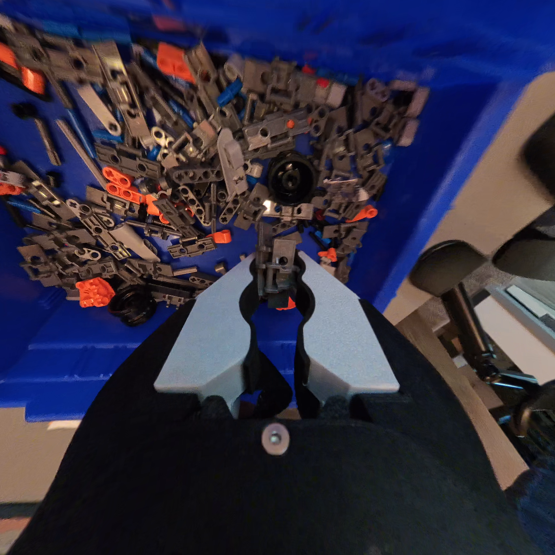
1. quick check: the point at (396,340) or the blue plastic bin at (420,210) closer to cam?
the point at (396,340)
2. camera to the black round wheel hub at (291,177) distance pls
about 16 centimetres
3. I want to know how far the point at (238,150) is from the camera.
about 13 centimetres
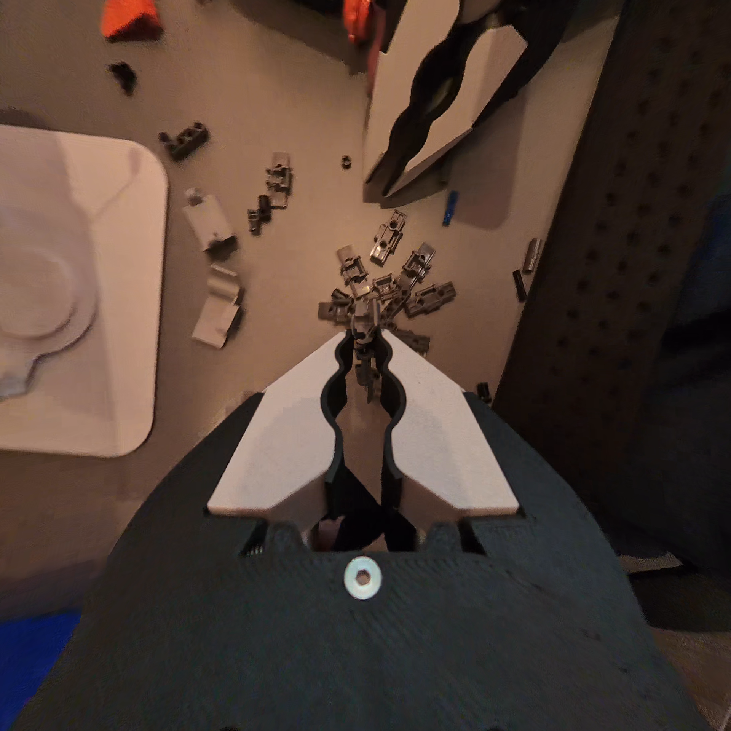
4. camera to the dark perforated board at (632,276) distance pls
about 22 centimetres
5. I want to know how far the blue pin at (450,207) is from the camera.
about 23 centimetres
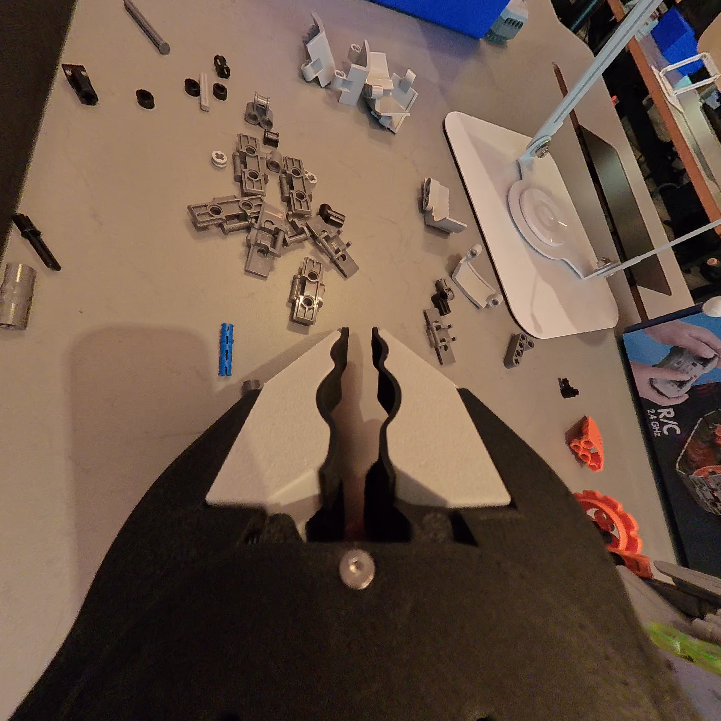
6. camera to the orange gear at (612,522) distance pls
about 18 centimetres
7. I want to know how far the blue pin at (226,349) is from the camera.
about 14 centimetres
